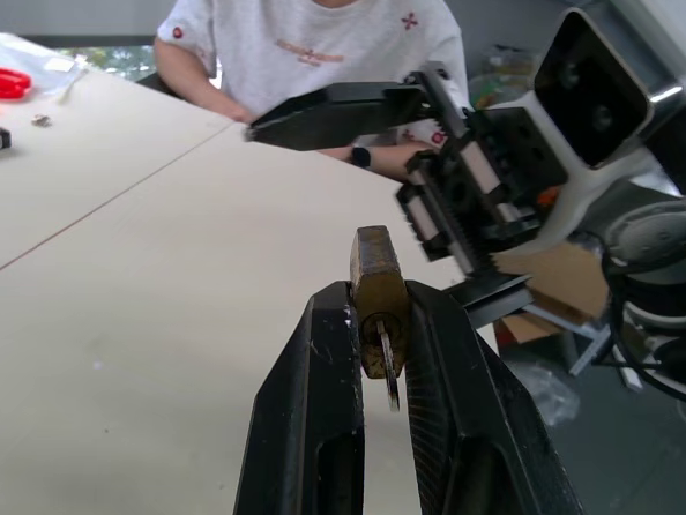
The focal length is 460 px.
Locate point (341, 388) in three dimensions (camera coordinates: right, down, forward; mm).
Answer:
(0, 18, 63)

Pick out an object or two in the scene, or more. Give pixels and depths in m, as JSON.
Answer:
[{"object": "key", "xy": [387, 365], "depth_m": 0.086}, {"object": "brass padlock", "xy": [378, 296], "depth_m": 0.091}]

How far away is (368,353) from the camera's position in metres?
0.091

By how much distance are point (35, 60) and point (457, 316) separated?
640 millimetres

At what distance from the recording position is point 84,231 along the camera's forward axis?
12.61 inches

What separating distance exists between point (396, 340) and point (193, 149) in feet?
1.493

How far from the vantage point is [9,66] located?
491 millimetres

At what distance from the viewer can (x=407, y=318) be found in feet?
0.295

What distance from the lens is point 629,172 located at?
0.153 meters

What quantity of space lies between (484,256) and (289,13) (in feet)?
2.402

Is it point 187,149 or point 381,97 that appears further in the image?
point 187,149

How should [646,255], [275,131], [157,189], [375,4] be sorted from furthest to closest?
[375,4]
[157,189]
[646,255]
[275,131]

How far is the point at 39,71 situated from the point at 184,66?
31.2 centimetres

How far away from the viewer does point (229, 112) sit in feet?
2.474

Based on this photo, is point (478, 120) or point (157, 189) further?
point (157, 189)

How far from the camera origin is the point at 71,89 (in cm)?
51.0

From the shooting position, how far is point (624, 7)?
11.6 cm

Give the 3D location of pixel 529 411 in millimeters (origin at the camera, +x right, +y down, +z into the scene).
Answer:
(26, 22, 63)
